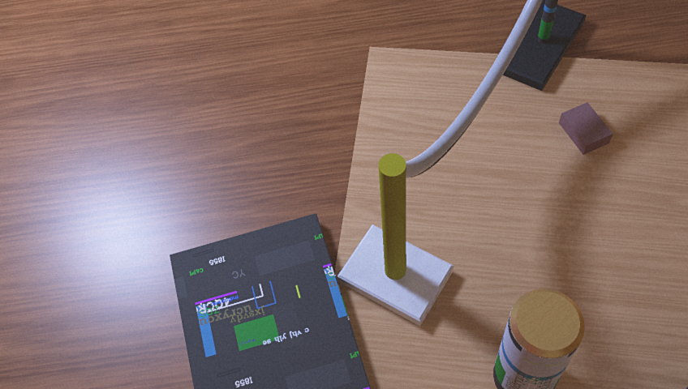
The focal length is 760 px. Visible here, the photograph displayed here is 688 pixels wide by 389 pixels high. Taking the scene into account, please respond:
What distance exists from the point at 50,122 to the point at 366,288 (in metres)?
0.412

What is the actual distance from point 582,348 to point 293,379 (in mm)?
256

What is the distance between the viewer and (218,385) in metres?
0.659

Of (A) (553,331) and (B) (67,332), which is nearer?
(A) (553,331)

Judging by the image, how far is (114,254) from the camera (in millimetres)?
754

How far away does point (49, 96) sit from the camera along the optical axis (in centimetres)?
86.5

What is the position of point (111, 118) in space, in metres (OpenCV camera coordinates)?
(-0.258, -0.084, 0.842)

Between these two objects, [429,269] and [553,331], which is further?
[429,269]

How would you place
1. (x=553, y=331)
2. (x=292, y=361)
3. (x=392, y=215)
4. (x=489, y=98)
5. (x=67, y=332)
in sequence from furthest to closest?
1. (x=489, y=98)
2. (x=67, y=332)
3. (x=292, y=361)
4. (x=392, y=215)
5. (x=553, y=331)

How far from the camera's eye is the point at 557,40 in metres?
0.833

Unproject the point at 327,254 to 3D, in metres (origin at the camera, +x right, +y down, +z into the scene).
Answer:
(-0.016, 0.056, 0.717)

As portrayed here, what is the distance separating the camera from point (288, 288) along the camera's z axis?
0.702 m

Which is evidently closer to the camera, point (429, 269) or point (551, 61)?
point (429, 269)

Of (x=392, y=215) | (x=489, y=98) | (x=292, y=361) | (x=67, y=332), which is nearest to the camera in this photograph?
(x=392, y=215)

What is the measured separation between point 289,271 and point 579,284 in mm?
269

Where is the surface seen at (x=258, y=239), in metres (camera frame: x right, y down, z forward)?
(-0.082, 0.043, 0.730)

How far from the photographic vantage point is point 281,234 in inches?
28.79

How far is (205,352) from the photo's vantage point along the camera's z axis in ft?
2.215

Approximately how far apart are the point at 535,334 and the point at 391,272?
17.6 centimetres

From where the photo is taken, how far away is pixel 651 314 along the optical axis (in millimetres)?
681

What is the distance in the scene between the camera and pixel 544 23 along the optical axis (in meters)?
0.808

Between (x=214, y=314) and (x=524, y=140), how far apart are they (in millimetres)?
360

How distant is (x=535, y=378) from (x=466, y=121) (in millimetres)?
230
